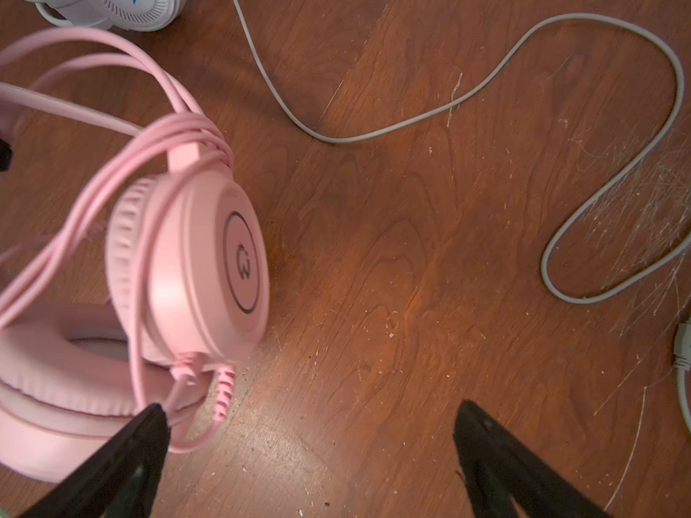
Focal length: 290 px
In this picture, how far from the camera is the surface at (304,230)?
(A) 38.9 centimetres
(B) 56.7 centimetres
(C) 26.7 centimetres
(C) 26.7 centimetres
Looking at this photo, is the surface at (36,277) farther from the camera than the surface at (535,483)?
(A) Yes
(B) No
(A) Yes
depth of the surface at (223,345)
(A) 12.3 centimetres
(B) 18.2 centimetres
(A) 12.3 centimetres
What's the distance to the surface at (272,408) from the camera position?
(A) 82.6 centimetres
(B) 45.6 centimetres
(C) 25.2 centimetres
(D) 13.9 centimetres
(C) 25.2 centimetres
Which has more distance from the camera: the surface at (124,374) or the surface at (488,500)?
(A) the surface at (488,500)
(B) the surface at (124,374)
(B) the surface at (124,374)
